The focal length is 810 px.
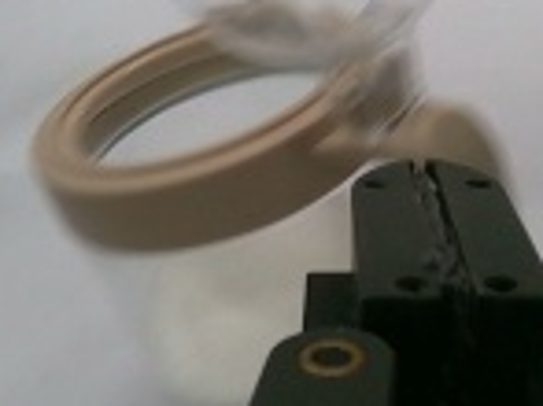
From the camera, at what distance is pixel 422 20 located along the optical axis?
0.404 m

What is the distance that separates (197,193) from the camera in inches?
5.90

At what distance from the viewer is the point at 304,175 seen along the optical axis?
152 millimetres

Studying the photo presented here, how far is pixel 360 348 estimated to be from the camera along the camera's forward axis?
0.074 meters

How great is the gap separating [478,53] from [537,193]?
11.4 centimetres

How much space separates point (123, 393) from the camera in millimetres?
248

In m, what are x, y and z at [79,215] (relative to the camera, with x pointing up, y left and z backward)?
(-0.002, 0.037, -0.164)

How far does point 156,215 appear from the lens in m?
0.153

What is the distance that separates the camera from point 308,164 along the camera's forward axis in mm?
151

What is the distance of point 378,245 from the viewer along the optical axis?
0.297ft

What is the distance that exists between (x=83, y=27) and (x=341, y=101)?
445 mm

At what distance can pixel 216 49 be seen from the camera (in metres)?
0.213

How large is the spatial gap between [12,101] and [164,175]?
356 millimetres

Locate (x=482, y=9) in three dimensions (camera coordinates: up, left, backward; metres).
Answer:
(0.098, -0.106, -0.394)

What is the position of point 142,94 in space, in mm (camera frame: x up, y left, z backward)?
(28, 32, -209)

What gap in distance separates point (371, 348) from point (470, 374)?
1.3 cm

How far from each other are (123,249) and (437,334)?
0.094m
